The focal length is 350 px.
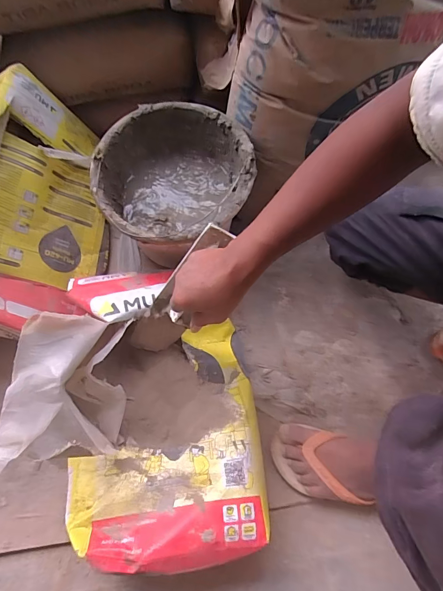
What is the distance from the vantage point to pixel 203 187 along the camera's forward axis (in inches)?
26.67

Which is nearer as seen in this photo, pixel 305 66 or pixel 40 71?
pixel 305 66

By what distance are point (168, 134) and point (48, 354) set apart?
1.507ft

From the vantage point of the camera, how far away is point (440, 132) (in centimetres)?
27.5

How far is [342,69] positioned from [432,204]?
0.744 ft

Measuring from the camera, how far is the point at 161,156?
696mm

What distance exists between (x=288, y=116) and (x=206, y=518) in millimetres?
593

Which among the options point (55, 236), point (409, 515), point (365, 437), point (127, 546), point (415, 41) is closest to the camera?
point (409, 515)

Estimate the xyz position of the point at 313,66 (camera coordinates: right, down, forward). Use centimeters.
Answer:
(13.1, -32.5, 50.9)

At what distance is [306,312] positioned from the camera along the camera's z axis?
0.688m

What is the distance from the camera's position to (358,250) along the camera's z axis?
55.2 cm

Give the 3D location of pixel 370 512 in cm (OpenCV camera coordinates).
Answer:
(22.8, 33.3, 54.7)

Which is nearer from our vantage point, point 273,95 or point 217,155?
point 273,95

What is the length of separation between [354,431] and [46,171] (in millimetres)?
715

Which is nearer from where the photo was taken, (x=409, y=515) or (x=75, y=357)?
(x=409, y=515)

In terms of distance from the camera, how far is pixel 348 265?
57.1cm

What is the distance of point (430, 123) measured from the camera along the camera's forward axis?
27.7 cm

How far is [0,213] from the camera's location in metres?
0.593

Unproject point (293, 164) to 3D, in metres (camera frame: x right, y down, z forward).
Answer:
(0.128, -0.232, 0.635)

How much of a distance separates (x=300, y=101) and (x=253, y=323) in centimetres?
37.8

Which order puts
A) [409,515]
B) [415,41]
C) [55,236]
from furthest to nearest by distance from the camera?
[55,236] > [415,41] > [409,515]

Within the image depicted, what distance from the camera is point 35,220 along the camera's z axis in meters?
0.634

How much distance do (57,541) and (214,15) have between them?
0.903 m
